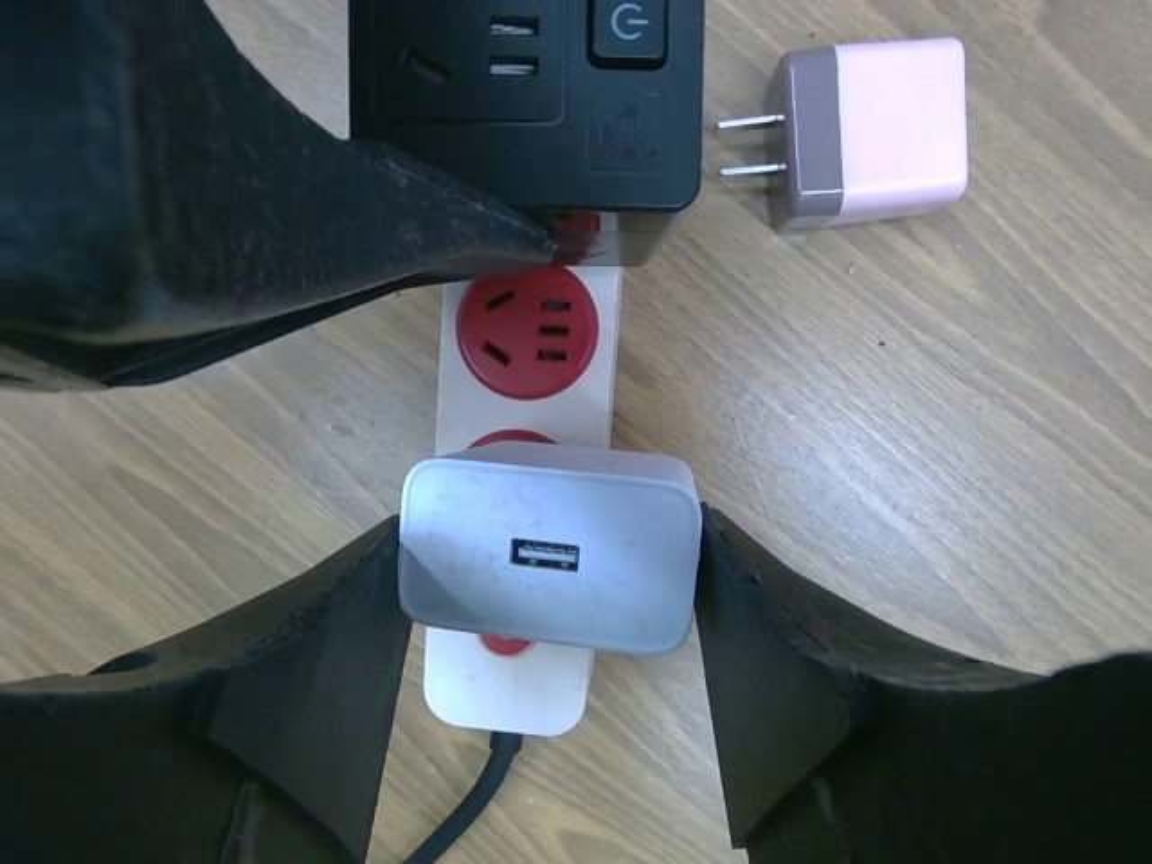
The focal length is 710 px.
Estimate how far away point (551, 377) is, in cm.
18.4
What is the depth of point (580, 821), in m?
0.228
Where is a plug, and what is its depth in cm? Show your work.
Pixel: (866, 121)
Opposite edges: (838, 45), (849, 222)
Span in the image = √((849 - 838)² + (222 - 45)²) = 177 px
True span ≈ 4.3 cm
Depth = focal length · true span / span in the image = 710 · 4.3 / 177 = 17.2 cm
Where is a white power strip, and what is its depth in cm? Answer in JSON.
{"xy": [533, 692], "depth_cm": 19.3}
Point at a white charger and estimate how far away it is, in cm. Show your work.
Pixel: (558, 544)
Opposite edges: (400, 527), (697, 560)
Span in the image = √((697 - 400)² + (560 - 527)²) = 299 px
True span ≈ 5.4 cm
Depth = focal length · true span / span in the image = 710 · 5.4 / 299 = 12.8 cm
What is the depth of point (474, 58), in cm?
11.5
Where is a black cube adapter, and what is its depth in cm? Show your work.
Pixel: (562, 107)
Opposite edges: (351, 132), (701, 132)
Span in the image = 701 - 351 = 350 px
True span ≈ 5.8 cm
Depth = focal length · true span / span in the image = 710 · 5.8 / 350 = 11.8 cm
